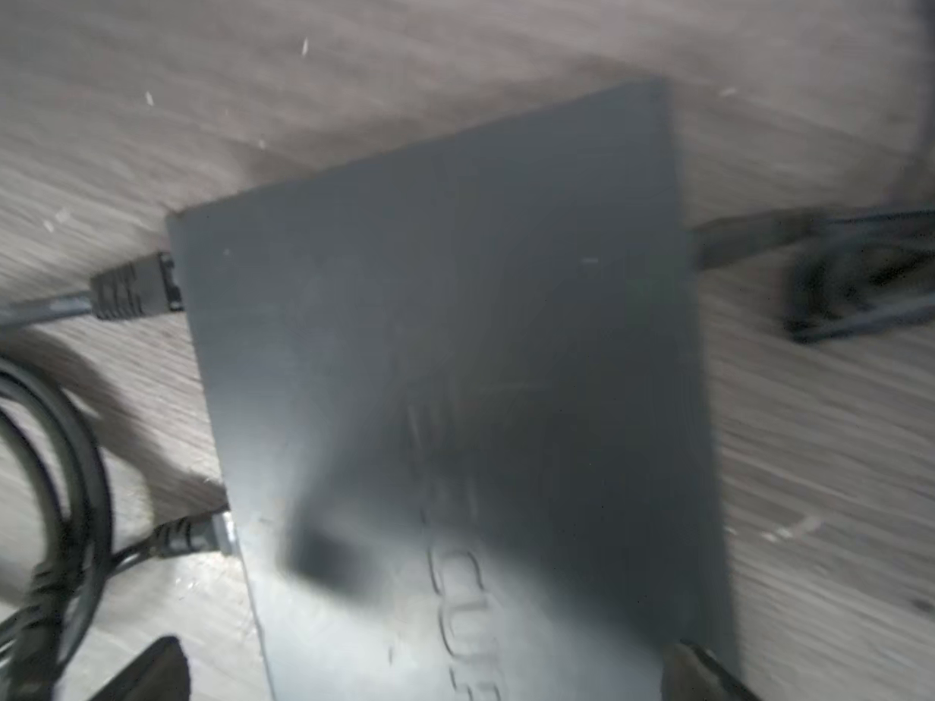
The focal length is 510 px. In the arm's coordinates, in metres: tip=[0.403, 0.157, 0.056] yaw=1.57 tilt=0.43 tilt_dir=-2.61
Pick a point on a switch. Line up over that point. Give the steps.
Switch: pixel (460, 403)
Going straight down, the gripper lands at: (431, 631)
Offset right in the image ≈ 0.006 m
Offset up in the image ≈ 0.045 m
Image right, in the arm's axes = (cos(yaw), sin(yaw)) = (cos(1.57), sin(1.57)) = (0.001, 1.000)
Image up, in the arm's axes = (-sin(yaw), cos(yaw)) = (-1.000, 0.001)
Move = offset right · image right + offset up · image up = 0.006 · (0.001, 1.000) + 0.045 · (-1.000, 0.001) = (-0.045, 0.006) m
New position = tip + move = (0.403, 0.157) + (-0.045, 0.006) = (0.358, 0.163) m
Length of the move = √((-0.045)² + 0.006²) = 0.045 m
Lined up before moving (within 0.02 m)? 0.045 ≥ 0.02, so no
